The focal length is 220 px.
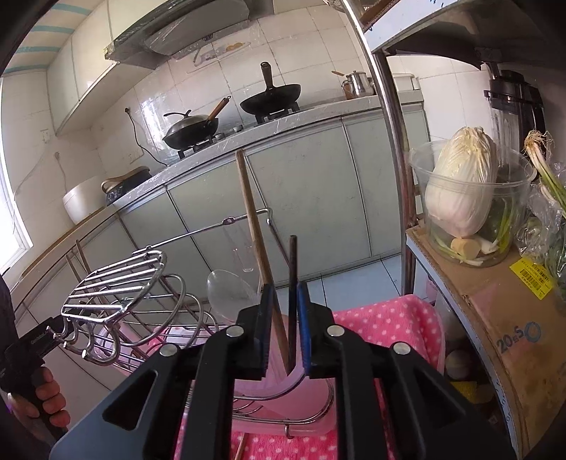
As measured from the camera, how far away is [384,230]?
945 mm

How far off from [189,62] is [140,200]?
96.8cm

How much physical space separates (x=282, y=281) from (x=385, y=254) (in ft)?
1.771

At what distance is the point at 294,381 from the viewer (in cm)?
10.4

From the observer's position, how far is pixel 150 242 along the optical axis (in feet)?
3.262

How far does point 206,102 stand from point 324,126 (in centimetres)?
88.8

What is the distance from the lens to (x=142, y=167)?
101.6 cm

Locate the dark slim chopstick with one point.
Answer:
(292, 282)

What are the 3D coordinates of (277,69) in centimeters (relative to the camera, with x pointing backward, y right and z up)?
(-105.3, -4.0, 100.2)

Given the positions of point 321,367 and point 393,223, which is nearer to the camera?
point 321,367

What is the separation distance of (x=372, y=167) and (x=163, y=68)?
1.477m

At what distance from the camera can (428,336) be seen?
0.760 ft

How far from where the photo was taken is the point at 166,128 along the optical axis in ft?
3.976

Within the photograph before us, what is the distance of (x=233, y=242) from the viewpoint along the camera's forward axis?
38.57 inches

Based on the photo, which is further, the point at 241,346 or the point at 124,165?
the point at 124,165

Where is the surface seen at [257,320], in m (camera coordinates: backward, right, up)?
(-0.089, -0.012, -0.038)

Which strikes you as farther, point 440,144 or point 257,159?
point 257,159

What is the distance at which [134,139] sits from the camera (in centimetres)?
122.7
